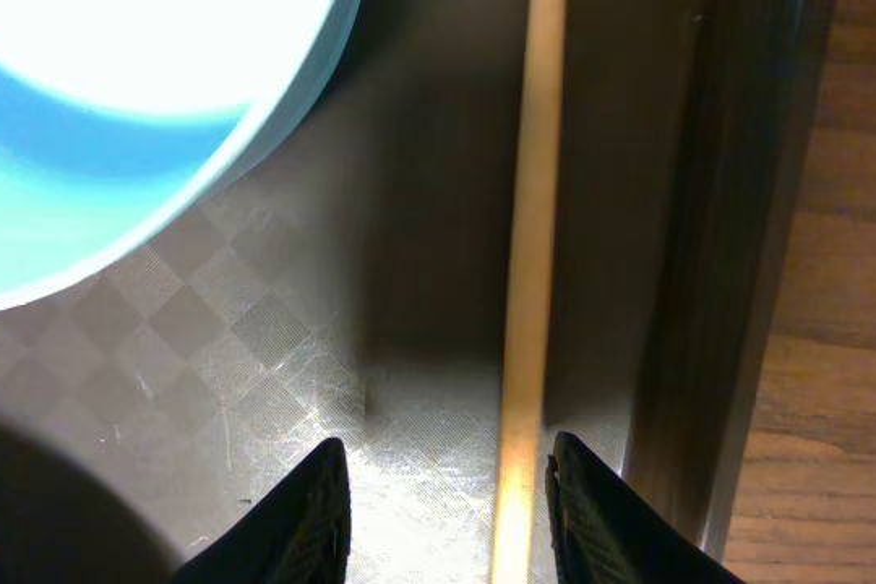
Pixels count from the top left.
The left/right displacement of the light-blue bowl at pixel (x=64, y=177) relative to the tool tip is 2.7 in to the left.
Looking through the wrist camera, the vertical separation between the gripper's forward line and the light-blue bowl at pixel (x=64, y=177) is 2.0 in up.
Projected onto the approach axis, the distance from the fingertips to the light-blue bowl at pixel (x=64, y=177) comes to 0.9 in.
